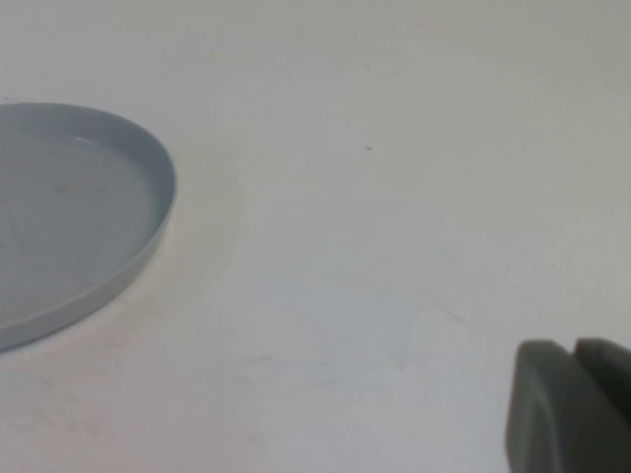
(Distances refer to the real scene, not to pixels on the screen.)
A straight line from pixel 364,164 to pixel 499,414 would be 201mm long.
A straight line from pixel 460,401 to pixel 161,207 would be 201mm long.
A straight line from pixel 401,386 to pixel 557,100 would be 285mm long.
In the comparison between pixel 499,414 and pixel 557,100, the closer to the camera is pixel 499,414.
